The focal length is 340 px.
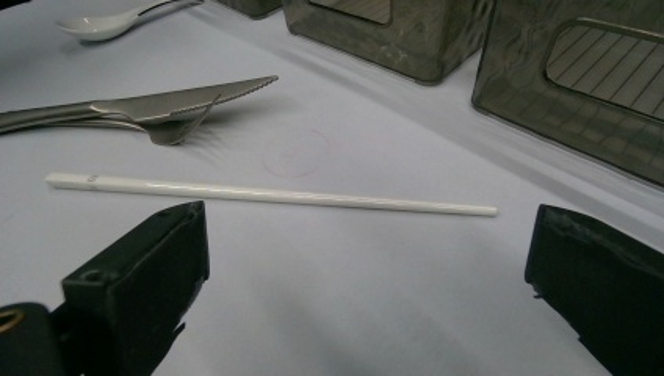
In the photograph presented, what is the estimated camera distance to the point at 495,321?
0.414 feet

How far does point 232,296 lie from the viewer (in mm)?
146

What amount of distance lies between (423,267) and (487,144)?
8.3cm

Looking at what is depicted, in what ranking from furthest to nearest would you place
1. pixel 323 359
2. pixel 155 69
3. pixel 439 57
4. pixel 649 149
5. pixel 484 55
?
pixel 155 69 → pixel 439 57 → pixel 484 55 → pixel 649 149 → pixel 323 359

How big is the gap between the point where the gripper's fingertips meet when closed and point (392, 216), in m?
0.054

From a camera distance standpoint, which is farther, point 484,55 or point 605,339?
point 484,55

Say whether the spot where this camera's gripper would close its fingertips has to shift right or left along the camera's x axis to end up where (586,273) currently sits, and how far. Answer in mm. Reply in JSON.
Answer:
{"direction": "right", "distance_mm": 43}

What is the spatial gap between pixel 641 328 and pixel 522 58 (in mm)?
140

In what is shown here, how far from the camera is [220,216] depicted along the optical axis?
0.174m

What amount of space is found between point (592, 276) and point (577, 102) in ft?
0.403

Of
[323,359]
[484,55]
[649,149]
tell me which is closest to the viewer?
[323,359]

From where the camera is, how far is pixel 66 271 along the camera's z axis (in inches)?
6.42

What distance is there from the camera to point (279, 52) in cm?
27.3

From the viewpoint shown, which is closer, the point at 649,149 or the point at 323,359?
the point at 323,359

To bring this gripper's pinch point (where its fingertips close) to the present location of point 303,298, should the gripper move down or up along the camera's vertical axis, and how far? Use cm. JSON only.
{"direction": "down", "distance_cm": 3.9}

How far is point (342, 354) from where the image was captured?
0.126 meters

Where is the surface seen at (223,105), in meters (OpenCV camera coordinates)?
(-0.075, -0.057, 0.236)

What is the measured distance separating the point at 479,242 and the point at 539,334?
41 millimetres

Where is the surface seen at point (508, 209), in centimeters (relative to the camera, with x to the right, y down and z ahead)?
(8.1, 1.0, 15.7)

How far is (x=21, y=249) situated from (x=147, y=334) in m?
0.172

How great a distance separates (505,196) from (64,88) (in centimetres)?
33.4

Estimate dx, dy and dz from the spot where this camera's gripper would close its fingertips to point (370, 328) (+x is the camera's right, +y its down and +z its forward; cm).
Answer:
(0.6, 4.7, 1.8)

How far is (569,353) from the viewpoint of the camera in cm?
11.7

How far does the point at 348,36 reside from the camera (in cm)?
24.3

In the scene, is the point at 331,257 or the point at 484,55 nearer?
the point at 331,257

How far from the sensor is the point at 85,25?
0.334 m

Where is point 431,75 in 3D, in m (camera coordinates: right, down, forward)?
(0.063, -0.071, 0.216)
